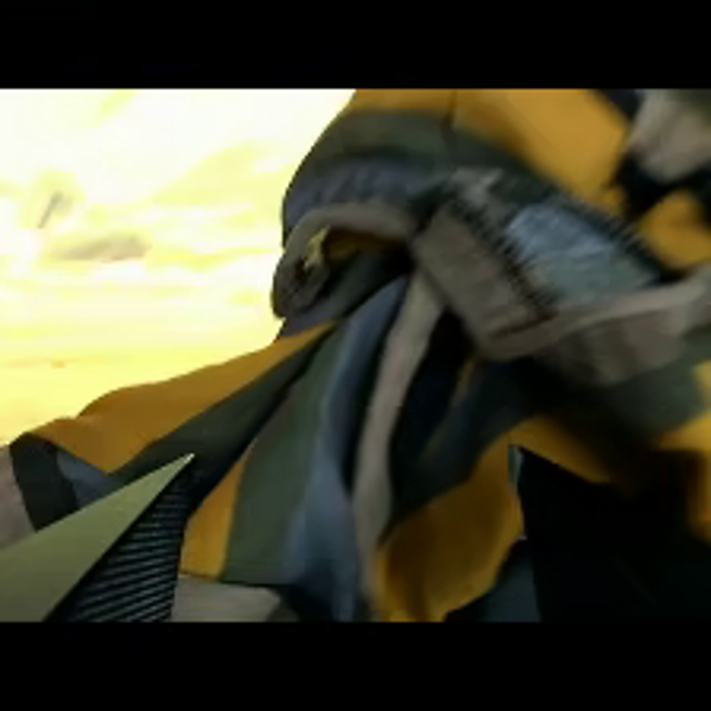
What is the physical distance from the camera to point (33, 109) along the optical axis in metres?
0.212

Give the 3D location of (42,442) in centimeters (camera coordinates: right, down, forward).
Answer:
(-9.0, 2.3, 23.8)

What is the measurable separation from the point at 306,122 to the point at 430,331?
76mm

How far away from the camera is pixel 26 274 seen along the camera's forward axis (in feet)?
0.740

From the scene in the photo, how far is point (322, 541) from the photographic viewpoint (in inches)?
8.52

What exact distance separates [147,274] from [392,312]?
0.078 metres

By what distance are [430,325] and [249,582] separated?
89mm

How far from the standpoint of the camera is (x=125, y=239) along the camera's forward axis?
23.2cm

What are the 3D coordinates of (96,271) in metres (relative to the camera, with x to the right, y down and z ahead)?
(-0.072, -0.030, 0.232)

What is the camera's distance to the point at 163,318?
245 mm

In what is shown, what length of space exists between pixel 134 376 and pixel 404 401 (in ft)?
0.292

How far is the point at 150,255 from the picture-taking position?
0.237 metres

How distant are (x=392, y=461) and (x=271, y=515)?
3.9 cm

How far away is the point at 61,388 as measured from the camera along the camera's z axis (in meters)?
0.240

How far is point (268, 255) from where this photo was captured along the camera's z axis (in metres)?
0.247

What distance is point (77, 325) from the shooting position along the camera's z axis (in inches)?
9.28

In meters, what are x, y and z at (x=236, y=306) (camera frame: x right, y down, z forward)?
(-0.032, -0.020, 0.250)

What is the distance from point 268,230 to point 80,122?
6.4cm
